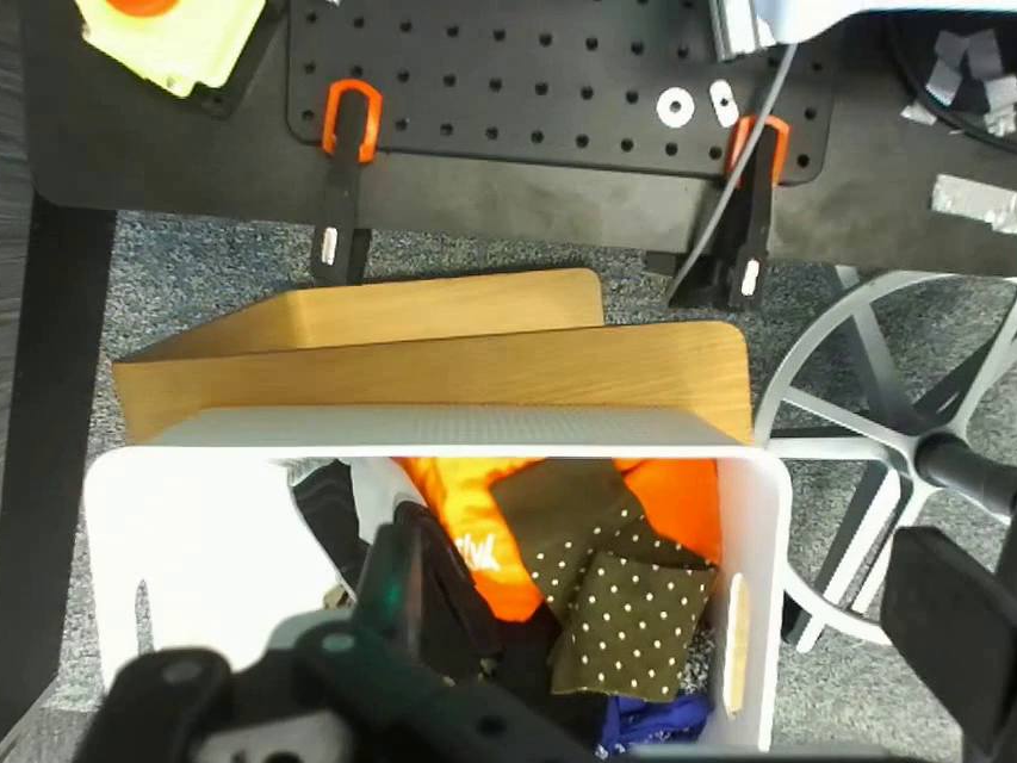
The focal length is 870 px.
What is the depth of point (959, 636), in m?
0.137
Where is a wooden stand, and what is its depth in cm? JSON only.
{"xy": [441, 367], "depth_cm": 62.1}
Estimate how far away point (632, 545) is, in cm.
57.1
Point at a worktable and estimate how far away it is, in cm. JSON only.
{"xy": [177, 167], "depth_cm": 50.9}
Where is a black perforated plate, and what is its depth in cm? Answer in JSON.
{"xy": [518, 111], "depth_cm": 50.2}
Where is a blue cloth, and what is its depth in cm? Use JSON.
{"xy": [662, 721], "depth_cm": 60.7}
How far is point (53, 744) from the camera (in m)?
1.461
